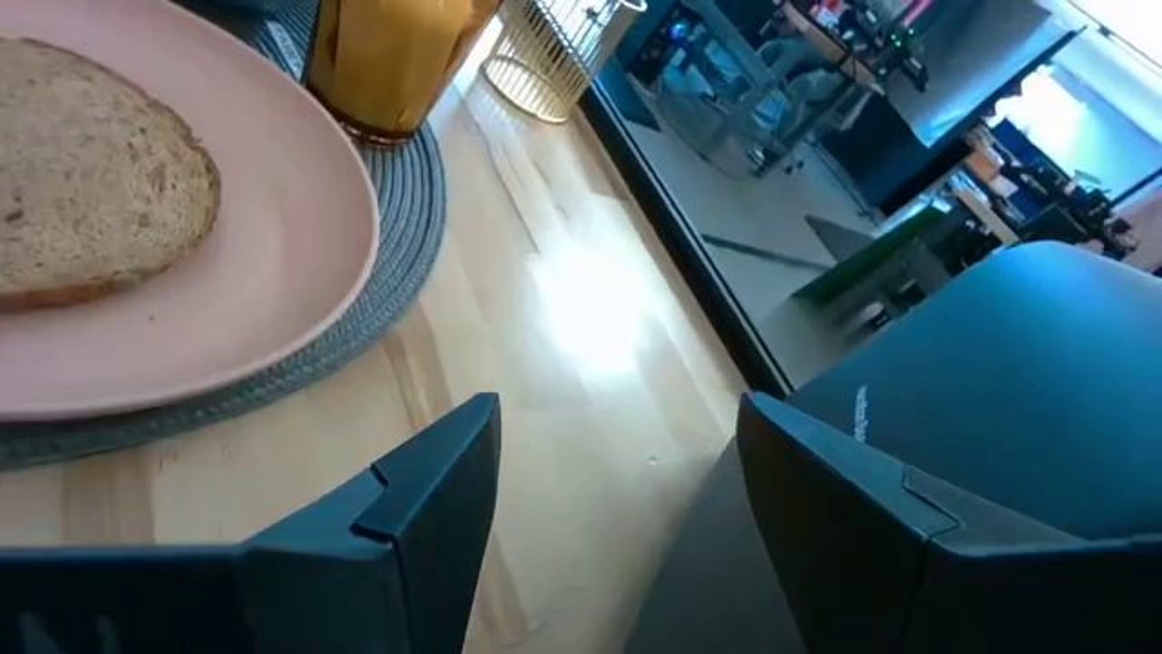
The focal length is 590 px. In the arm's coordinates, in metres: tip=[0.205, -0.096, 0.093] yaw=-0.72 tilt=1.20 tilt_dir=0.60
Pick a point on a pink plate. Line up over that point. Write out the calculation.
Pink plate: pixel (135, 351)
Spot straight below the gripper: (405, 604)
Offset right in the picture ≈ -0.097 m
Offset up in the picture ≈ 0.050 m
Picture right, in the arm's axes = (cos(yaw), sin(yaw)) = (cos(-0.72), sin(-0.72)) = (0.752, -0.659)
Picture up, in the arm's axes = (-sin(yaw), cos(yaw)) = (0.659, 0.752)
Move = offset right · picture right + offset up · picture up = -0.097 · (0.752, -0.659) + 0.050 · (0.659, 0.752) = (-0.040, 0.102) m
Goal = tip + move = (0.205, -0.096) + (-0.040, 0.102) = (0.165, 0.006) m
Length of the move = √((-0.040)² + 0.102²) = 0.110 m
Already lined up (within 0.02 m)? 0.110 ≥ 0.02, so no
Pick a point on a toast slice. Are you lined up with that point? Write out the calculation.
Toast slice: pixel (111, 188)
Spot straight below the gripper: (405, 604)
Offset right in the picture ≈ -0.128 m
Offset up in the picture ≈ 0.099 m
Picture right, in the arm's axes = (cos(yaw), sin(yaw)) = (cos(-0.72), sin(-0.72)) = (0.752, -0.659)
Picture up, in the arm's axes = (-sin(yaw), cos(yaw)) = (0.659, 0.752)
Move = offset right · picture right + offset up · picture up = -0.128 · (0.752, -0.659) + 0.099 · (0.659, 0.752) = (-0.031, 0.159) m
Goal = tip + move = (0.205, -0.096) + (-0.031, 0.159) = (0.174, 0.063) m
Length of the move = √((-0.031)² + 0.159²) = 0.162 m
Lined up (within 0.02 m)? 0.162 ≥ 0.02, so no
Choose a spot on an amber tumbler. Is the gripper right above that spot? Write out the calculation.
Amber tumbler: pixel (389, 44)
Spot straight below the gripper: (405, 604)
Offset right in the picture ≈ -0.076 m
Offset up in the picture ≈ 0.215 m
Picture right, in the arm's axes = (cos(yaw), sin(yaw)) = (cos(-0.72), sin(-0.72)) = (0.752, -0.659)
Picture up, in the arm's axes = (-sin(yaw), cos(yaw)) = (0.659, 0.752)
Move = offset right · picture right + offset up · picture up = -0.076 · (0.752, -0.659) + 0.215 · (0.659, 0.752) = (0.085, 0.212) m
Goal = tip + move = (0.205, -0.096) + (0.085, 0.212) = (0.290, 0.116) m
Length of the move = √(0.085² + 0.212²) = 0.228 m
Lined up (within 0.02 m)? 0.228 ≥ 0.02, so no
